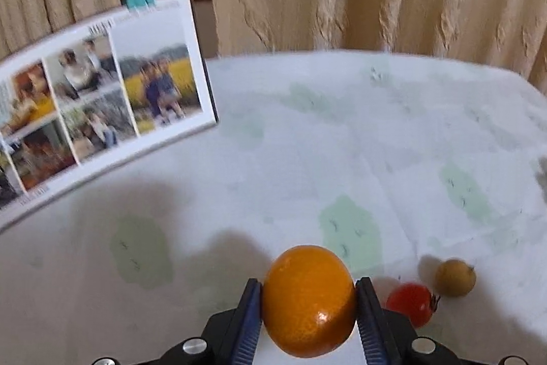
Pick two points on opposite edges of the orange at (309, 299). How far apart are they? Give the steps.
Real size ≈ 4.4 cm
Endpoints: (309, 245), (309, 358)
Apparent size = 358 - 245 = 113 px
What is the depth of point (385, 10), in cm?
51.6
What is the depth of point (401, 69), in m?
0.41
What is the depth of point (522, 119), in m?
0.38
